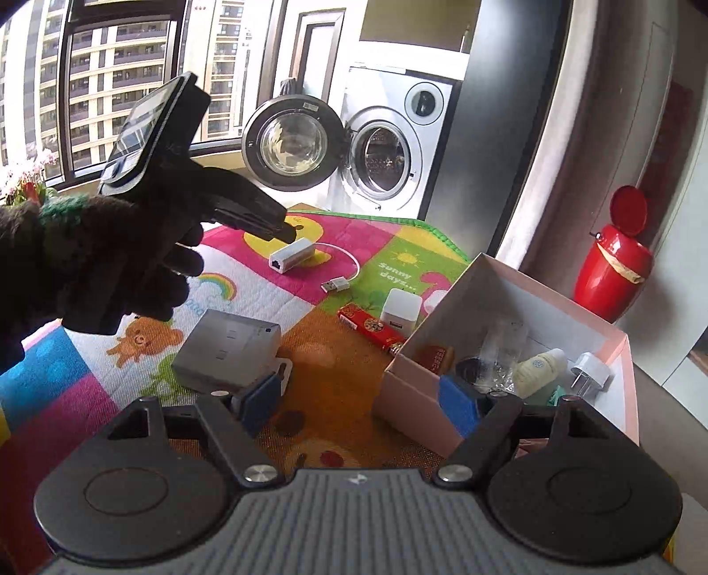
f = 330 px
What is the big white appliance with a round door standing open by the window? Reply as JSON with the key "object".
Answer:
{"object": "washing machine"}
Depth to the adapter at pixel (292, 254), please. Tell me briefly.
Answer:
The adapter at pixel (292, 254) is at a depth of 362 millimetres.
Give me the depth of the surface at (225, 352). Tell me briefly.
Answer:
Measured from the camera, the surface at (225, 352) is 229 millimetres away.
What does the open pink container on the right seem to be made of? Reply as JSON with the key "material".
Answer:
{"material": "cardboard"}
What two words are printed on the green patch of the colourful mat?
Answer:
Sunny days
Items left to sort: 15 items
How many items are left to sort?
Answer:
15 items
